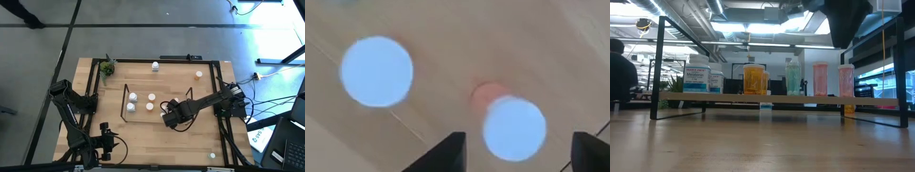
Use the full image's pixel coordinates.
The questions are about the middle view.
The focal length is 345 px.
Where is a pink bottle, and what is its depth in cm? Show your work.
Pixel: (514, 126)
Edge pixels: (482, 133), (536, 106)
Apparent size = sqrt((536 - 482)^2 + (133 - 106)^2) = 60 px
Real size ≈ 2.5 cm
Distance = focal length * real size / apparent size = 345 * 2.5 / 60 = 14.4 cm
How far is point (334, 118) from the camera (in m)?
0.230
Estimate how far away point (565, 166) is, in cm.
21.7
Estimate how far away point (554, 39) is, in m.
0.202
